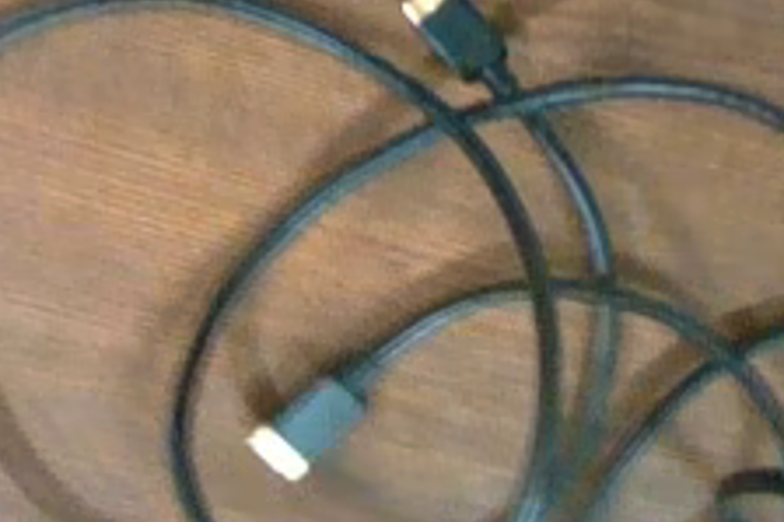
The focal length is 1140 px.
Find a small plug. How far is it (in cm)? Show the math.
Location: (316, 422)
Opposite edges: (268, 465), (347, 385)
Size in the image = sqrt((347 - 268)^2 + (465 - 385)^2) = 112 px
Real size: about 2.8 cm
Distance = focal length * real size / size in the image = 1140 * 2.8 / 112 = 28.5 cm
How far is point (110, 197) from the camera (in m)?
0.28
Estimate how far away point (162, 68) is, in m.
0.28
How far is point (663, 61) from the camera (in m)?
0.31
